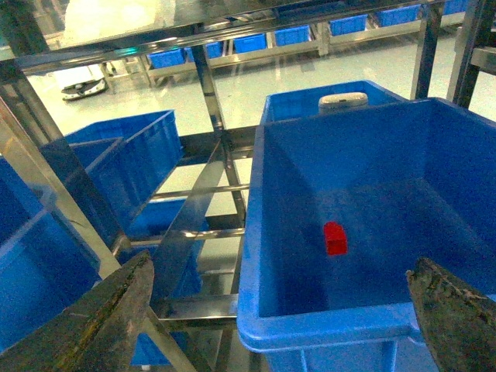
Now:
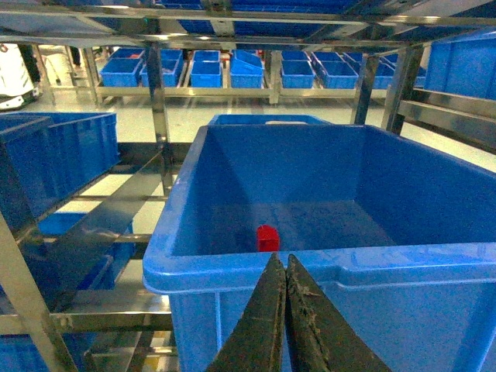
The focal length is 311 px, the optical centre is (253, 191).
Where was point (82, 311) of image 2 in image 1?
[182, 317]
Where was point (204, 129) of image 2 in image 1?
[261, 130]
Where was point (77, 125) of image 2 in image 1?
[144, 134]
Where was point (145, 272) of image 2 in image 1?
[240, 334]
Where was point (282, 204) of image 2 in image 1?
[345, 189]
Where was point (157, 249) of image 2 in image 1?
[246, 309]
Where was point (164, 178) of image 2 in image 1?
[226, 165]
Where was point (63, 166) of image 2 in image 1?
[139, 175]
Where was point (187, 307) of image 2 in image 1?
[277, 353]
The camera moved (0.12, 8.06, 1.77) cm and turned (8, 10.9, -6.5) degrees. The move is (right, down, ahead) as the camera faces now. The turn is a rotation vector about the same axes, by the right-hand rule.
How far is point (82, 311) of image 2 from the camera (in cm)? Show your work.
In image 1: (182, 317)
Lens distortion: small
Corrected for the turn = (182, 317) rotated by (-8, -10.9, 6.5) degrees = (89, 369)
Shift in y = 369 - 311 = 58 px
Pixels from centre = 369 - 191 = 178 px
Depth = (focal length · move down - pixels from centre · move ahead) / shift = (311 · 8.06 - 178 · 1.77) / 58 = (2506.66 - 315.06) / 58 = 2191.6 / 58 = 37.8 cm
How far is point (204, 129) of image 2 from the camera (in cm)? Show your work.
In image 1: (261, 130)
Lens distortion: small
Corrected for the turn = (261, 130) rotated by (-8, -10.9, 6.5) degrees = (206, 172)
Shift in y = 172 - 129 = 43 px
Pixels from centre = 172 - 191 = -19 px
Depth = (focal length · move down - pixels from centre · move ahead) / shift = (311 · 8.06 - (-19) · 1.77) / 43 = (2506.66 - (-33.63)) / 43 = 2540.29 / 43 = 59.1 cm
